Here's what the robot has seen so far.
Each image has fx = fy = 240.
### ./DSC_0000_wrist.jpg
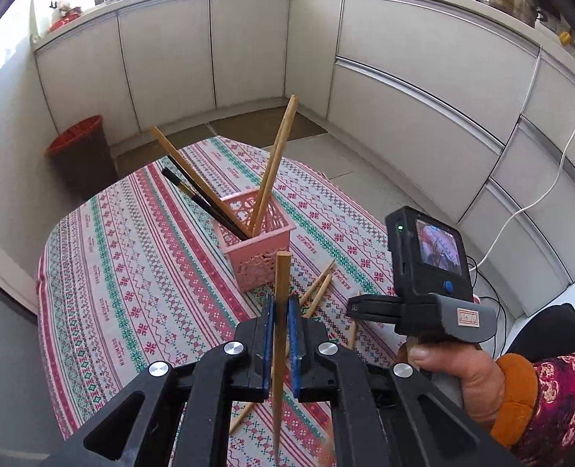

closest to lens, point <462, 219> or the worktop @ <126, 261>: the worktop @ <126, 261>
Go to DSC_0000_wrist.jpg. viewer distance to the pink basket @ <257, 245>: 246 mm
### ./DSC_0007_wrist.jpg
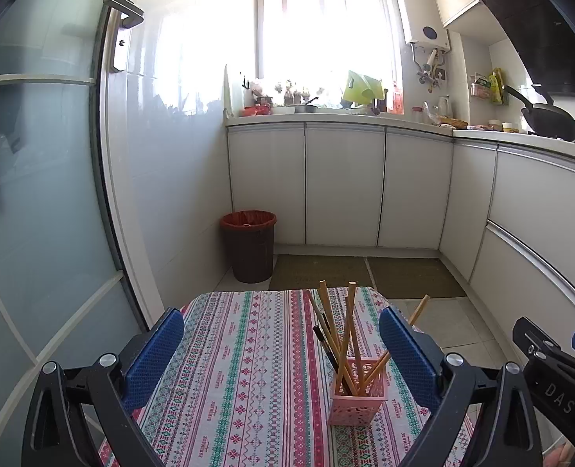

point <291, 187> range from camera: 1254 mm
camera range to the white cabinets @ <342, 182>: 1209 mm
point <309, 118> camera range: 1095 mm
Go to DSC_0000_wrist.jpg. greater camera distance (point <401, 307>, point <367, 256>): point <367, 256>
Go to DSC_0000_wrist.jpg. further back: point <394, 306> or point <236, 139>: point <236, 139>
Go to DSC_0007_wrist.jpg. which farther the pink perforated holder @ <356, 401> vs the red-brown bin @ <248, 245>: the red-brown bin
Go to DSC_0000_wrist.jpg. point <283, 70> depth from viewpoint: 1135 mm
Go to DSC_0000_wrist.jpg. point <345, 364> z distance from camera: 69 mm
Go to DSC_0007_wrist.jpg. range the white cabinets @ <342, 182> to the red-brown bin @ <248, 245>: 568 mm
